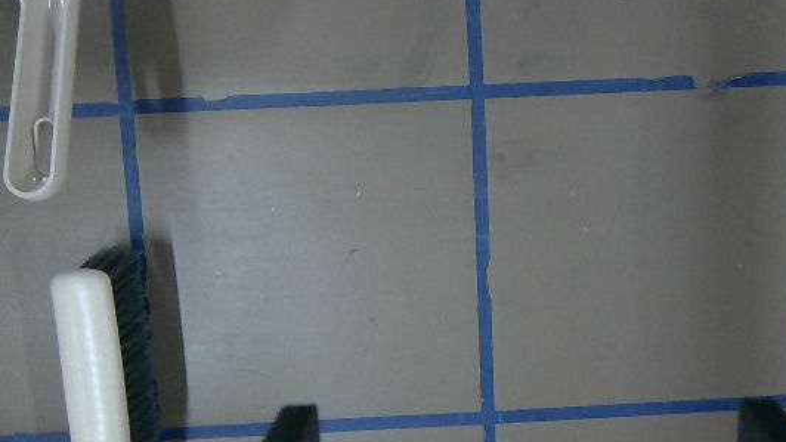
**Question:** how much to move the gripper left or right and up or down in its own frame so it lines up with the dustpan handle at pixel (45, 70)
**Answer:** The in-plane displacement from the gripper axis to the dustpan handle at pixel (45, 70) amounts to 264mm left and 92mm up.

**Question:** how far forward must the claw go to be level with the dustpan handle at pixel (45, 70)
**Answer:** About 244mm along the axis.

